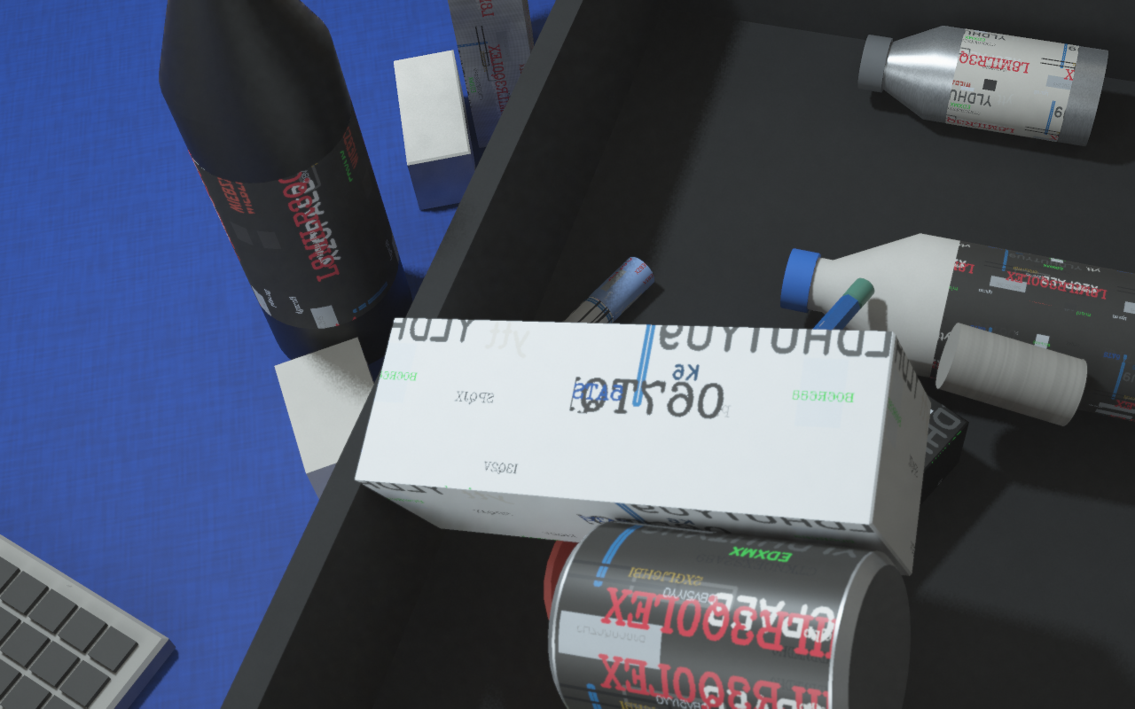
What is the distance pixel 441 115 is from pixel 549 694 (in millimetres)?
328

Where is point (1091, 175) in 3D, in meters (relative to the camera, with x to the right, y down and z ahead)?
(0.281, -0.096, 0.766)

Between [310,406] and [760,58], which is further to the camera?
[760,58]

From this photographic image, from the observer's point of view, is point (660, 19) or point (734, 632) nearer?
point (734, 632)

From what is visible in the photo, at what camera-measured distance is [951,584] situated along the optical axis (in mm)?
642

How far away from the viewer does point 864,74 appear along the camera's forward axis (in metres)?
0.782

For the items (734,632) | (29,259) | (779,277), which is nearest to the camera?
(734,632)

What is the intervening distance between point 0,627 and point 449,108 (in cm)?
35.3

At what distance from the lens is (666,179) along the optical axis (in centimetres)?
79.3

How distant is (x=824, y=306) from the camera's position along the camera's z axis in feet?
2.268

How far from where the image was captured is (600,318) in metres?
0.725

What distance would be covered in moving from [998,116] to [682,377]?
336 mm

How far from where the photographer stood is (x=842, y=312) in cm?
64.7

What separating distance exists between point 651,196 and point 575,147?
0.058 m

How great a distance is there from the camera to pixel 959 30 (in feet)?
2.519

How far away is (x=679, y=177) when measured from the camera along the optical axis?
0.793 meters

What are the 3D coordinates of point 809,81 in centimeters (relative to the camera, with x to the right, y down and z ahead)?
(14.0, -15.8, 82.5)

